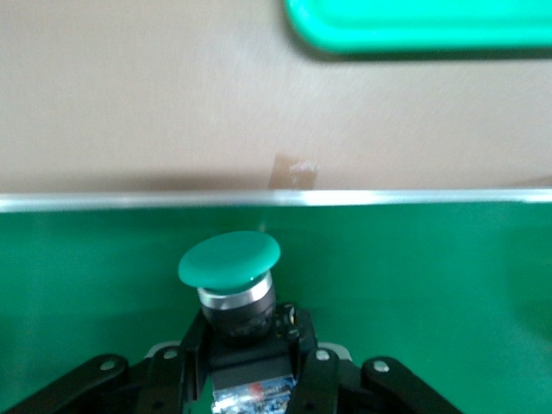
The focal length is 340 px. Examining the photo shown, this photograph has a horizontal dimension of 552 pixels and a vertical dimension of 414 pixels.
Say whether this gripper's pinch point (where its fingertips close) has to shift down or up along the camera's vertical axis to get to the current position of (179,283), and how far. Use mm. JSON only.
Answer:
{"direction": "up", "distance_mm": 24}

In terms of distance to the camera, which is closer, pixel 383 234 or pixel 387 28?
pixel 383 234

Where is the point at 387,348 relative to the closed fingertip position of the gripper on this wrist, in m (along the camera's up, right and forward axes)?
(-0.016, 0.069, 0.014)

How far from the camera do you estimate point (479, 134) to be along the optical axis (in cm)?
22.1

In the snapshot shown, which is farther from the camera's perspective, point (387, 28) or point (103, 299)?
point (387, 28)

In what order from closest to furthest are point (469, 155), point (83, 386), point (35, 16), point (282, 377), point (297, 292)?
point (83, 386), point (282, 377), point (297, 292), point (35, 16), point (469, 155)

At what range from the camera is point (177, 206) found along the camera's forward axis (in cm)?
14.1

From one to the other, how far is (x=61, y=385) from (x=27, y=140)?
0.534ft

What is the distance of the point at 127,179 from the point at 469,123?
22.5 centimetres

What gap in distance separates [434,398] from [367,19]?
0.195 m

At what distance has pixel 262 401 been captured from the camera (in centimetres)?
12.4

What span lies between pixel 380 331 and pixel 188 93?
6.89 inches

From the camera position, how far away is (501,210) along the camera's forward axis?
0.539 feet

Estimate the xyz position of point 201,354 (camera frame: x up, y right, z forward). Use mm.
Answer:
(-57, -30, 129)

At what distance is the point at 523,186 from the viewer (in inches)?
9.11

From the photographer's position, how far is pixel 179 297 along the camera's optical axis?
16.1 centimetres

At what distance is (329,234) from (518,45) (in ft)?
0.518

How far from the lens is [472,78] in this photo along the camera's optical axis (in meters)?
0.212

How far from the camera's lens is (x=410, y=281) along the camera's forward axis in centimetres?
17.0

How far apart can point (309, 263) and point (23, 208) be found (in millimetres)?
132

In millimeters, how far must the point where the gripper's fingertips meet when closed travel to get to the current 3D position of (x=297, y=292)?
27

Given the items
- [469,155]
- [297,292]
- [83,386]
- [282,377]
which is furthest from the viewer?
[469,155]

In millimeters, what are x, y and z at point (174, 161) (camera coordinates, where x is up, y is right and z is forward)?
(29, -65, 210)

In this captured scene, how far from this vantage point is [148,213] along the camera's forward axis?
0.150 m

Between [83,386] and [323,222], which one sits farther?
[323,222]

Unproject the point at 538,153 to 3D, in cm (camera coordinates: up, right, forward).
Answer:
(3.7, 17.9, 22.7)

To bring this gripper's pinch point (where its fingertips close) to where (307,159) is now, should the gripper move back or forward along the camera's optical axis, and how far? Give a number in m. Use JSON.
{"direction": "forward", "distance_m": 0.052}
